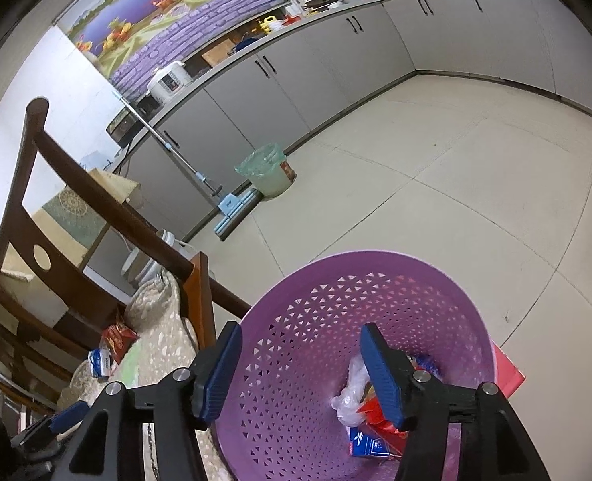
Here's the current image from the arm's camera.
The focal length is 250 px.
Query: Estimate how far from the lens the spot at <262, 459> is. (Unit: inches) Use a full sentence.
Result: From where the picture was taken, the spot at <262, 459> is about 5.6 in away.
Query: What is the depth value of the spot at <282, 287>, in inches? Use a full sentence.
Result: Measured from the camera, the spot at <282, 287> is 8.8 in away.
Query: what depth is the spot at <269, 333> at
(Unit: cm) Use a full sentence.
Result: Relative to the camera, the spot at <269, 333> sits at a depth of 23.0 cm.
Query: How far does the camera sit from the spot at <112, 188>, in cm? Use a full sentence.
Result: In camera coordinates, the spot at <112, 188> has a depth of 88.4 cm.
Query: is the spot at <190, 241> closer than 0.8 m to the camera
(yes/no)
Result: no
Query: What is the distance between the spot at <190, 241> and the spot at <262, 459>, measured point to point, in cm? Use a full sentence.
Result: The vector from the spot at <190, 241> to the spot at <262, 459> has a length of 159.1 cm.
